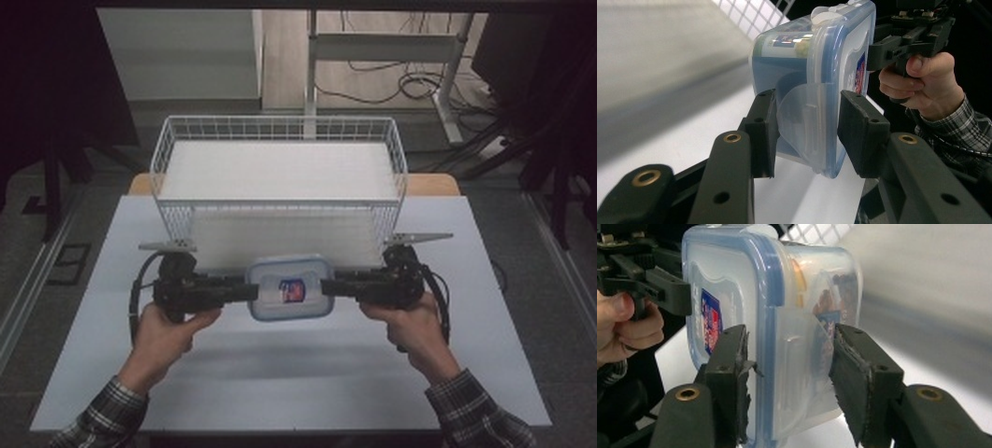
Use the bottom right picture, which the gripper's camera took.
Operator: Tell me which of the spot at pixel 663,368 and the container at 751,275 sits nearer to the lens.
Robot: container at 751,275
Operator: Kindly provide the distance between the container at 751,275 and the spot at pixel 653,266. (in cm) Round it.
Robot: 19
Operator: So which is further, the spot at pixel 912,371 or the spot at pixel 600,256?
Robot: spot at pixel 912,371
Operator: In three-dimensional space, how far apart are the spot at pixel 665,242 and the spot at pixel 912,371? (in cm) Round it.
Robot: 26
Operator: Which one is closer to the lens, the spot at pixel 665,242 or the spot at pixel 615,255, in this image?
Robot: spot at pixel 615,255
